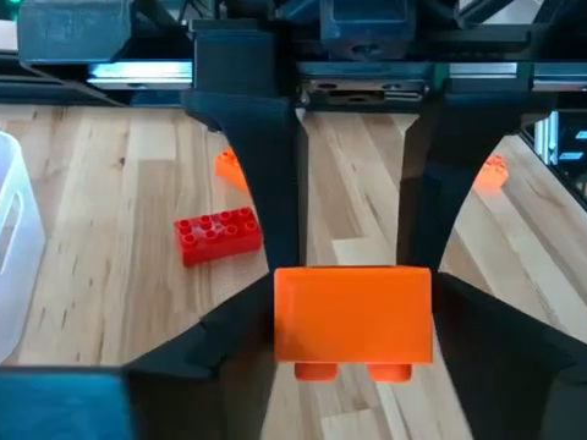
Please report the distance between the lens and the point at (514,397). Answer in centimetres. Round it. 7 cm.
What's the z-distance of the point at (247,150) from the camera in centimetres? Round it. 11 cm.
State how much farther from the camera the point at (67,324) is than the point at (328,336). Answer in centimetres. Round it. 18 cm.
